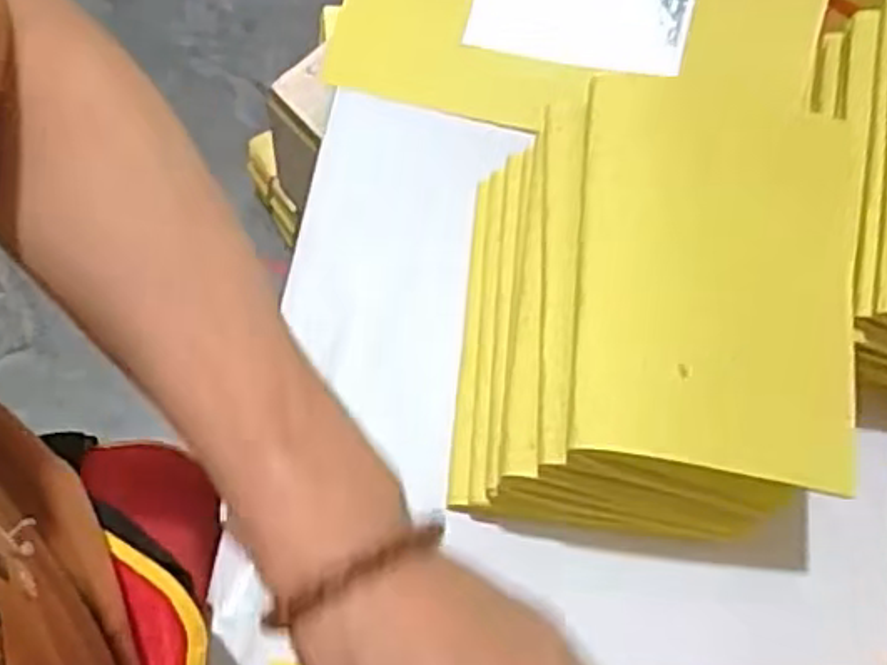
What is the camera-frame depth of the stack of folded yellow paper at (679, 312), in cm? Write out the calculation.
Edges: (653, 86), (653, 538)
True size across the line of sight ≈ 18.9 cm
Size in the image = 538 - 86 = 452 px
Focal length ≈ 1000 px
Distance from the camera = focal length · true size / size in the image = 1000 · 18.9 / 452 = 41.8 cm
